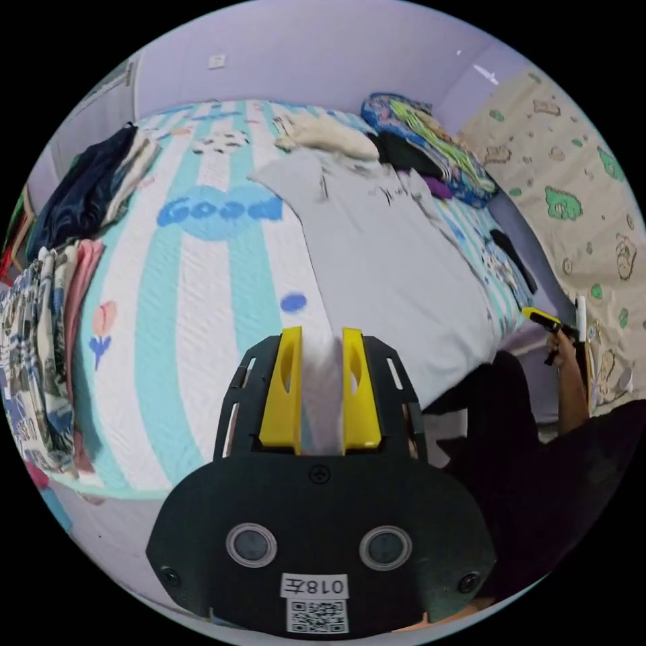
<question>Tell me whether the spot at pixel x=321, y=398 is closer to the camera than the spot at pixel x=317, y=300. Answer yes or no.</question>
<answer>yes</answer>
<question>What's the camera's distance to the spot at pixel x=241, y=209? A rough figure will do.</question>
<answer>368 mm</answer>
<question>Is the spot at pixel x=172, y=388 more than 390 mm from where the picture was taken? Answer yes or no.</question>
<answer>no</answer>
<question>What's the distance to the spot at pixel x=492, y=305 from the camera position? A rough figure will do.</question>
<answer>600 mm</answer>
<question>How far does the spot at pixel x=309, y=253 lie from the point of view of this shot? A rough figure will do.</question>
<answer>383 mm</answer>
<question>depth from camera for the spot at pixel x=417, y=180
A rough figure will do.</question>
<answer>627 mm</answer>
